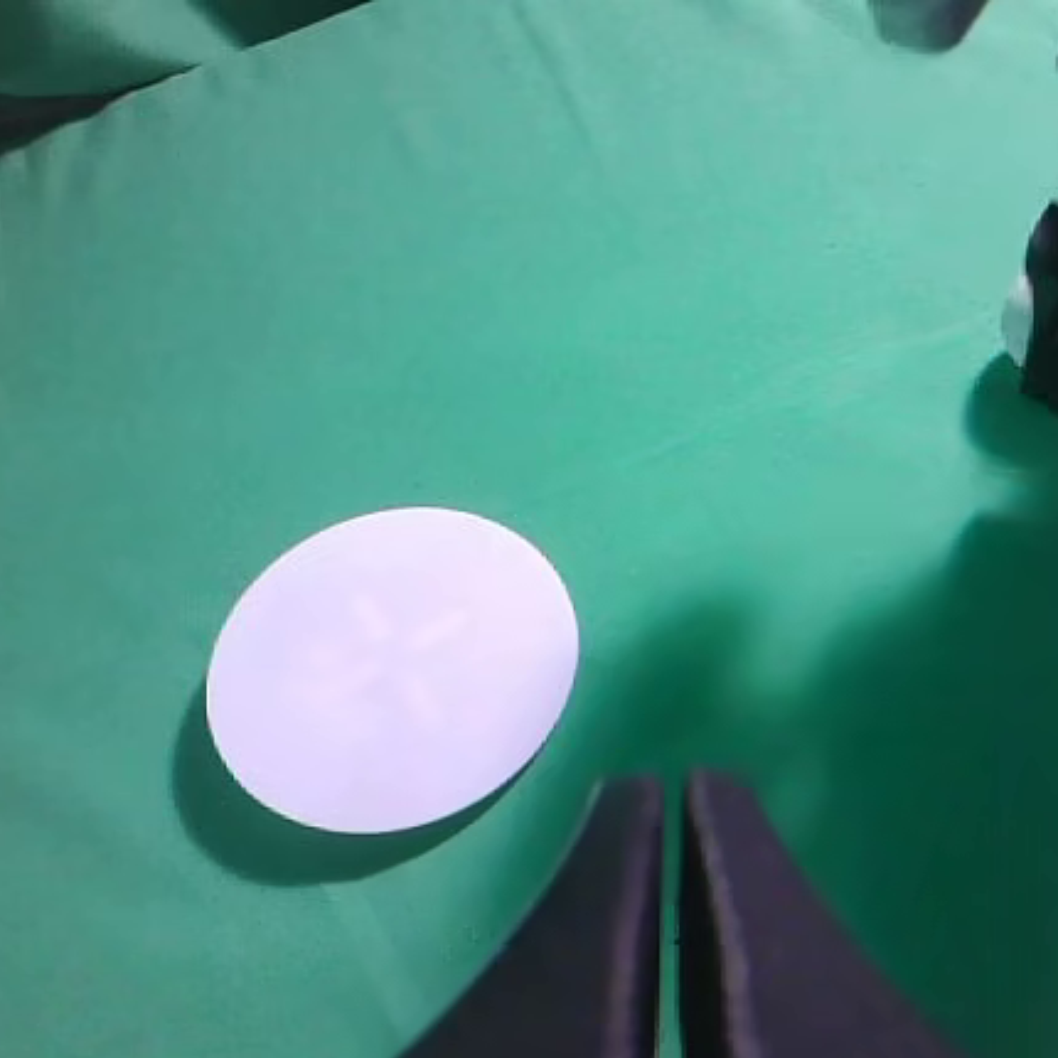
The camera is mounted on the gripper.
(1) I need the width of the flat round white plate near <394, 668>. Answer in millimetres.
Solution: 118 mm.
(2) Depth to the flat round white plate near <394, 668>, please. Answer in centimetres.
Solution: 38.5 cm.
